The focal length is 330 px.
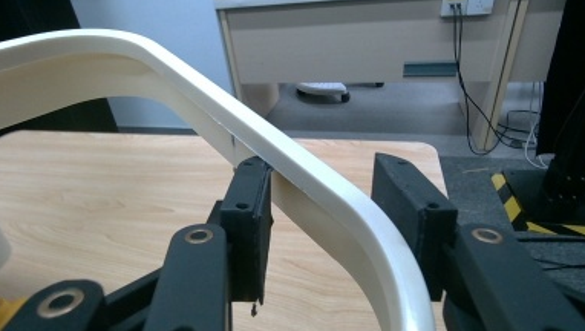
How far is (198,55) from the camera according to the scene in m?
1.57

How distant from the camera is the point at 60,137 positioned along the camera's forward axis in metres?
0.62

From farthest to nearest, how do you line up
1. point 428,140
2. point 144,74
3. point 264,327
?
point 428,140 → point 264,327 → point 144,74

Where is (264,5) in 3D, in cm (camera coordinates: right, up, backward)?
(-11.8, 67.0, -137.5)

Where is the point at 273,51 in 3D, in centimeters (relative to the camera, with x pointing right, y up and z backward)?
(-8.6, 51.7, -149.5)

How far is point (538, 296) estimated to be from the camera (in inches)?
2.04

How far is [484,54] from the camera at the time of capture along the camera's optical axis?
1262mm

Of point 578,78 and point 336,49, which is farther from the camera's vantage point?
point 336,49

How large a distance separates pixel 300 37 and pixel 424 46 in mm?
511

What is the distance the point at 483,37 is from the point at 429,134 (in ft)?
1.74

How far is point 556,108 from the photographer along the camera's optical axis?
1043 mm

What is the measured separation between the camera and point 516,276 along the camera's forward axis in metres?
0.06

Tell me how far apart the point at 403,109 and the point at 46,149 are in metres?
1.72

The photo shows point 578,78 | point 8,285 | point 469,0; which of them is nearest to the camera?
point 8,285

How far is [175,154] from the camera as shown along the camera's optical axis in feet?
1.71

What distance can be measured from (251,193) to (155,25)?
1724 millimetres

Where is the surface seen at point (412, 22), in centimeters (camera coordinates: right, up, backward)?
(46.5, 55.5, -127.0)

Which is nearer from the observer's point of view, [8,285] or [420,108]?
[8,285]

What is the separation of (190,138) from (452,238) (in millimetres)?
532

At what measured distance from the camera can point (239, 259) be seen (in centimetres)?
7.3

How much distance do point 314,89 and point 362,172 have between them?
5.477ft

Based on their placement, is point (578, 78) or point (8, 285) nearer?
point (8, 285)

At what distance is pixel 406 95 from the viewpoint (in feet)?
6.70
